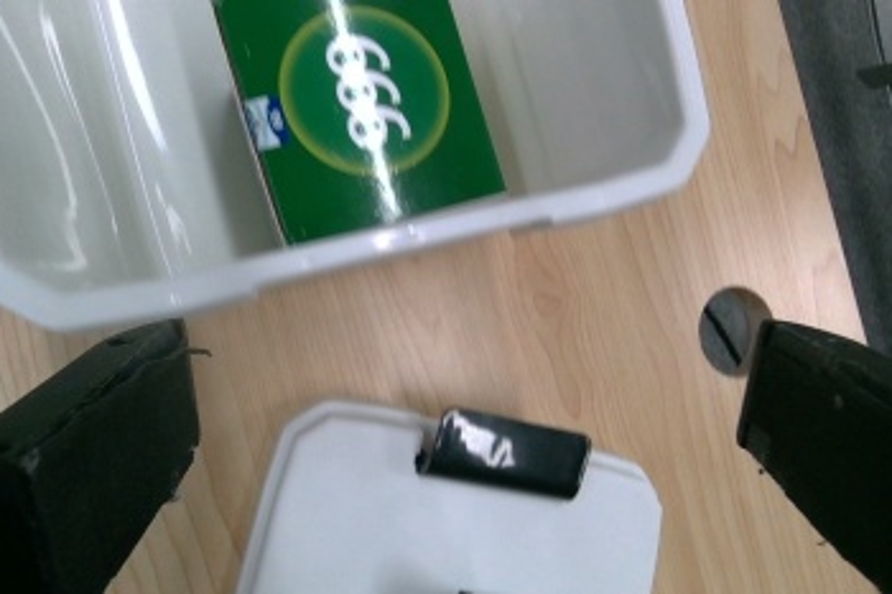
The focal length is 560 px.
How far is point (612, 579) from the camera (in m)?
0.243
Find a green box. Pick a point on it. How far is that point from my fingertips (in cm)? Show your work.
Where the fingertips would meet: pixel (465, 348), depth ~ 11.2 cm
Green box: pixel (352, 77), depth ~ 16.8 cm
Ahead = object depth - fingertip depth = 16.8 - 11.2 = 5.6 cm
Right of the fingertips ~ -3.0 cm
Down from the fingertips ~ -7.8 cm
Total distance = sqrt(ahead**2 + right**2 + down**2) = sqrt(5.6**2 + (-3.0)**2 + (-7.8)**2) = 10.1 cm
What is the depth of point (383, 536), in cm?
22.1
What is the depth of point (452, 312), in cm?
26.1
